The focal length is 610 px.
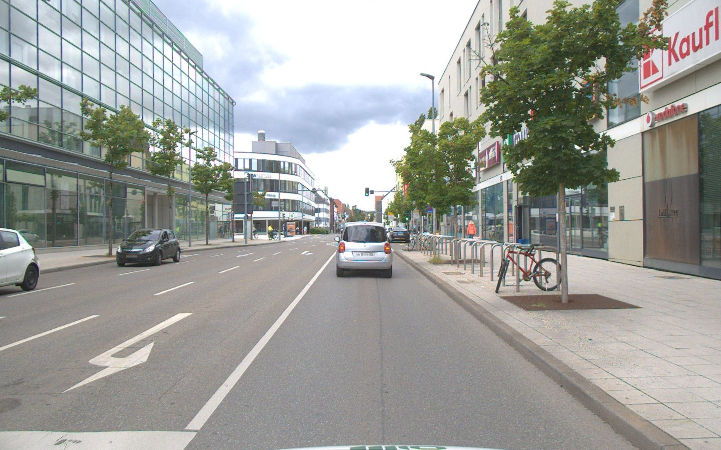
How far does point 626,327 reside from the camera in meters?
8.56

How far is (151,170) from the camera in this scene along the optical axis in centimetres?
3982

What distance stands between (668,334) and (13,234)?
46.2 ft

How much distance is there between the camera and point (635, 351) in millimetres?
6875

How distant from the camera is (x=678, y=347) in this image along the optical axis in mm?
7050

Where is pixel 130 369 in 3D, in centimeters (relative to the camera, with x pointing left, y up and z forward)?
(251, -150, 644)

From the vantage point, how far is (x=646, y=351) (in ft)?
22.5

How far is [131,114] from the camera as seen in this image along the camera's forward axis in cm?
3003

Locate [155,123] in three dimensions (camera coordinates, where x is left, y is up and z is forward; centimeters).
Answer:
(1362, 603, 3915)

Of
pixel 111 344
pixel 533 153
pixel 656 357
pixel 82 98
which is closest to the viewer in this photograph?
pixel 656 357

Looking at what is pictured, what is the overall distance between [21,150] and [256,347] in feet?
88.4

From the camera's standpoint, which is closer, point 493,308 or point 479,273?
point 493,308

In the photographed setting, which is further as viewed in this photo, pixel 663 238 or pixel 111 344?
pixel 663 238

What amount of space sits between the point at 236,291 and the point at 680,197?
1160cm

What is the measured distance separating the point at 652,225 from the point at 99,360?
50.8ft

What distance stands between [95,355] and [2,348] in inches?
61.9

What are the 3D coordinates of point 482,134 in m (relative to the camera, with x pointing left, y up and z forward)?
(-4.09, 2.94, 21.35)

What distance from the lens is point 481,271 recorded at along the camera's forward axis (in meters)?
18.4

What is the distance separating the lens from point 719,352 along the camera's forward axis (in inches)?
263

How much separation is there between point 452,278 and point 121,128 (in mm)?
20886

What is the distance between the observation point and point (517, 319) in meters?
9.29

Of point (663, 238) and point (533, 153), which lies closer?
point (533, 153)

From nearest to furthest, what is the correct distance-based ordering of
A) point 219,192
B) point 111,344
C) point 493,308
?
point 111,344, point 493,308, point 219,192
